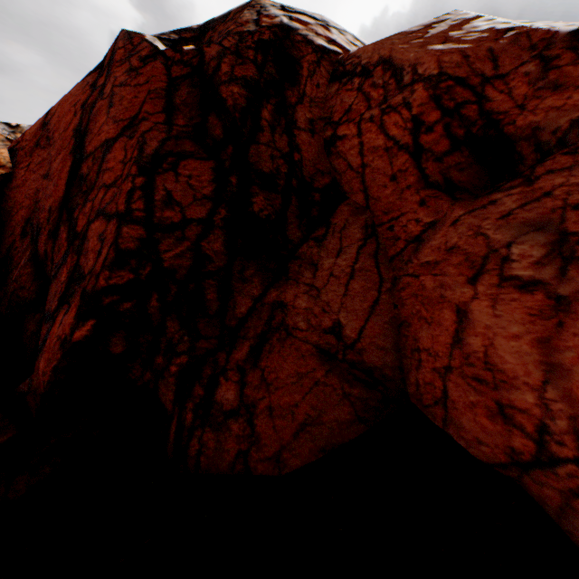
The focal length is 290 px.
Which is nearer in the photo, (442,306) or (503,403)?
(503,403)

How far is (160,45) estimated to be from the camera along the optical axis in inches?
338

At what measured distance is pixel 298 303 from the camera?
19.6 feet

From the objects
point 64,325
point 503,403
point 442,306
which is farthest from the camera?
point 64,325

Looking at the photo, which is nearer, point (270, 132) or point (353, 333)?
point (353, 333)

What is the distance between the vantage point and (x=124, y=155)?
6664 mm

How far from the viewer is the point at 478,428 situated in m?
3.82

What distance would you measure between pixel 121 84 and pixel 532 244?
992 cm

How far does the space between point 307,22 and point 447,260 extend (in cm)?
843

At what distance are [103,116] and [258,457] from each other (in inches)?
349

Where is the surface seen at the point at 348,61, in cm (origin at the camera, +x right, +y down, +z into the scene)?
(152, -587, 744)

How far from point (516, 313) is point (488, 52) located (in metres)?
5.19

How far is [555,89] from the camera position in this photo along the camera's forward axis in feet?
16.1

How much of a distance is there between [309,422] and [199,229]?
4.24 meters

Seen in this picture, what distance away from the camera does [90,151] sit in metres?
7.44

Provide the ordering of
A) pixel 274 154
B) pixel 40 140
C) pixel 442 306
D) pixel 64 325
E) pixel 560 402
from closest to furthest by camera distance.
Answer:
pixel 560 402 < pixel 442 306 < pixel 64 325 < pixel 274 154 < pixel 40 140

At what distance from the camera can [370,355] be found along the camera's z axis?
541cm

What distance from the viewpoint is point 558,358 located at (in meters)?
3.42

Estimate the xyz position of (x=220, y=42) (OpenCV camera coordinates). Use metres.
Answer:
(-1.76, -6.28, 7.37)

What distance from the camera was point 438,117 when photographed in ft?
19.0

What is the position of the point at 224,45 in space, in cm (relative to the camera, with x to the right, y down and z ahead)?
(-164, -620, 736)

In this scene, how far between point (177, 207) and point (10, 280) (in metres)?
6.47

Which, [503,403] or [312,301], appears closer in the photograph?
[503,403]
